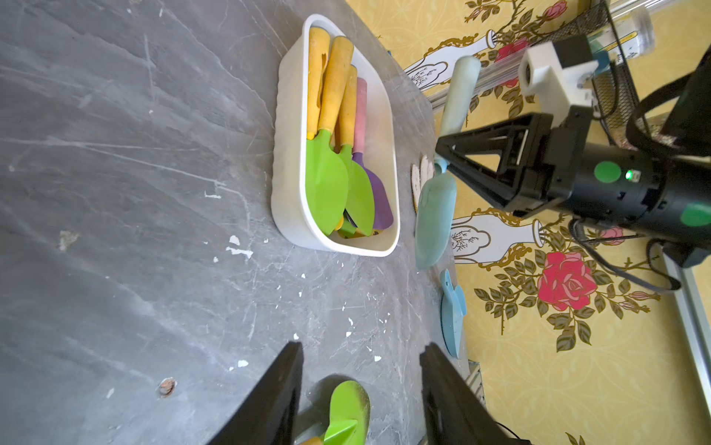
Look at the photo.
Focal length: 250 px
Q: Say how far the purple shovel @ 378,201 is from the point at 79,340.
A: 27.2 cm
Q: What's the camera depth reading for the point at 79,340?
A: 13.9 cm
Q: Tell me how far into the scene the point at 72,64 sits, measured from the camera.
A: 15.6 cm
